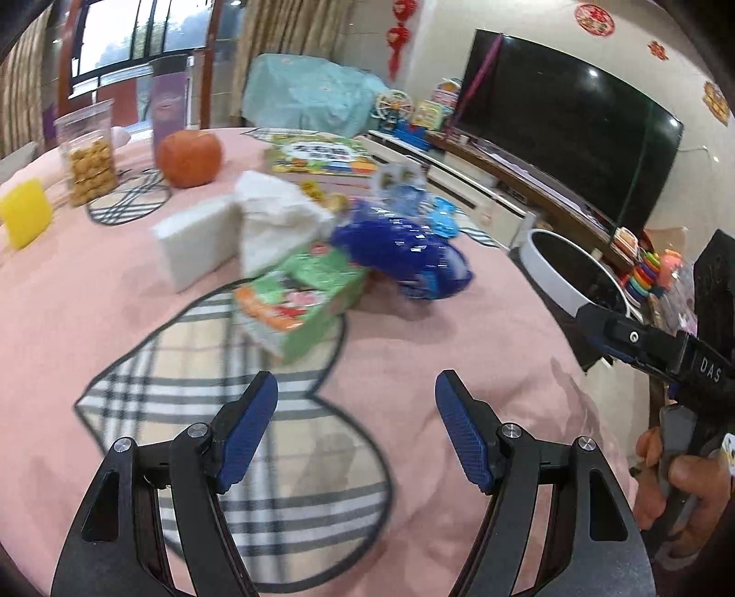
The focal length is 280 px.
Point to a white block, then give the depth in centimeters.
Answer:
[193,243], 17.4 centimeters

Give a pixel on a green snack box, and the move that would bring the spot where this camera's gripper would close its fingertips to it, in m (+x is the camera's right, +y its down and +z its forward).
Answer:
(303, 303), offset (-0.029, -0.034, 0.033)

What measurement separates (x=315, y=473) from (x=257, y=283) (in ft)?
0.37

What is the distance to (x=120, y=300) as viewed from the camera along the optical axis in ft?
0.54

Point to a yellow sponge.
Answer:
(25, 214)

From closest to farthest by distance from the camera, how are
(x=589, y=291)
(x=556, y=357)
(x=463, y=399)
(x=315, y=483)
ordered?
(x=463, y=399) → (x=315, y=483) → (x=556, y=357) → (x=589, y=291)

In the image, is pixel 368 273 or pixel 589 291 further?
pixel 589 291

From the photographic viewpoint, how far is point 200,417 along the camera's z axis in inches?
5.06

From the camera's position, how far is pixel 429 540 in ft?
0.33

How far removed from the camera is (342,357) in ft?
0.58

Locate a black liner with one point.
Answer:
(565, 275)

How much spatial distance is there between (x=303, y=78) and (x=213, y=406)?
2.14m

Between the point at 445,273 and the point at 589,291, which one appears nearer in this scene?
the point at 445,273

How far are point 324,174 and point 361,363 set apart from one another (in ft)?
0.85

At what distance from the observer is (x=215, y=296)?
189 mm

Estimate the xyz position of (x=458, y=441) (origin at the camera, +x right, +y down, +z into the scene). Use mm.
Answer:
(36, 48, 85)

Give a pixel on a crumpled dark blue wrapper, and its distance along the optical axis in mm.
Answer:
[404,252], 185 mm

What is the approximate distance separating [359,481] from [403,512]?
0.03 m

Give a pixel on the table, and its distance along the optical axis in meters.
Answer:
(460, 357), 0.192 meters

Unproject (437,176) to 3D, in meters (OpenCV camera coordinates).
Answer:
(0.445, -0.672, 1.366)

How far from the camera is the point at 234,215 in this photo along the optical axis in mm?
197

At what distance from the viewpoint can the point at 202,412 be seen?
131 millimetres

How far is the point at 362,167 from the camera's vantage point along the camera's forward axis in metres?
0.37
